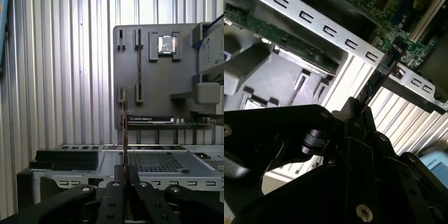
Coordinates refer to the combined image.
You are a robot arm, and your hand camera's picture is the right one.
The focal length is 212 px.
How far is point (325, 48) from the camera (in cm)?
35.1
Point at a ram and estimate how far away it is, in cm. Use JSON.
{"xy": [376, 81], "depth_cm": 14.8}
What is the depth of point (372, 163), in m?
0.09
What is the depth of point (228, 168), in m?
0.07
